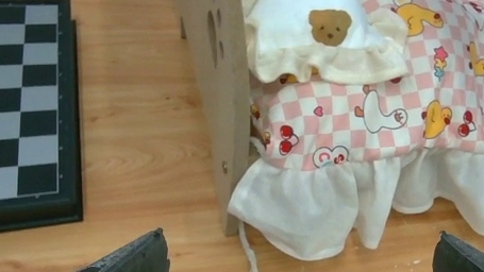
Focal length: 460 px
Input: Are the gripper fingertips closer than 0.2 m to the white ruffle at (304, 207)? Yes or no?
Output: no
